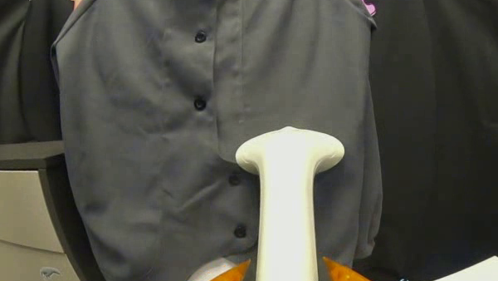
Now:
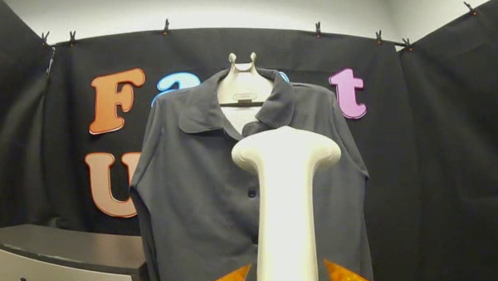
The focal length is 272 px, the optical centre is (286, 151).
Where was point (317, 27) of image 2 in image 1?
out of view
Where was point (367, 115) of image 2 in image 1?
[376, 17]
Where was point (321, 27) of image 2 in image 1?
out of view
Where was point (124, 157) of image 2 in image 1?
hidden
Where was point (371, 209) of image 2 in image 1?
[379, 123]
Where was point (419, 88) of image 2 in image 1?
[436, 1]
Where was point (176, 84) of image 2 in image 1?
out of view
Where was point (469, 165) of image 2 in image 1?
[492, 84]
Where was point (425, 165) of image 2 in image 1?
[442, 82]
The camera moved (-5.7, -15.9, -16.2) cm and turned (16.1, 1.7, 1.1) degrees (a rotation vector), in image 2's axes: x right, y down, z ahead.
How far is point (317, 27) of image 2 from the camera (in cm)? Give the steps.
Same point in image 1: out of view, so can't triangulate
Estimated depth: about 152.0 cm
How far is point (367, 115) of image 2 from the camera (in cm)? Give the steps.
Same point in image 1: (376, 17)
Lens distortion: too large to triangulate
Estimated depth: about 141.1 cm
